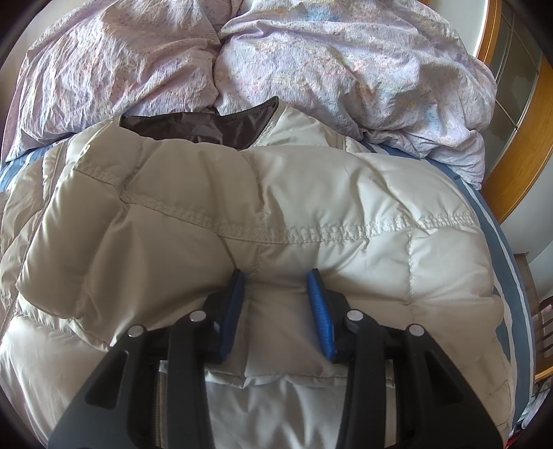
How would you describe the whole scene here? A puffy cream garment with stitched seams and a dark lining at the collar is laid out on a bed. Behind it is a bunched-up pale cover with a faint pattern, and some wooden furniture shows at the right. Black gripper parts with blue edges on their tips come into view from below.
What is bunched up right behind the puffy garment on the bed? A pale patterned cover
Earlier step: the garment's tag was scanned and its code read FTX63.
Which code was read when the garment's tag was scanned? The code read from the tag was FTX63.
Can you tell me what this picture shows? A cream padded jacket lies on a bed in front of a crumpled, pale patterned cover, with black gripper fingers reaching in from the bottom edge.
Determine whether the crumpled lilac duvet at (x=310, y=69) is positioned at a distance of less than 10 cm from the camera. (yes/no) No
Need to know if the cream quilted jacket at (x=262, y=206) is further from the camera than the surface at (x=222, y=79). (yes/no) No
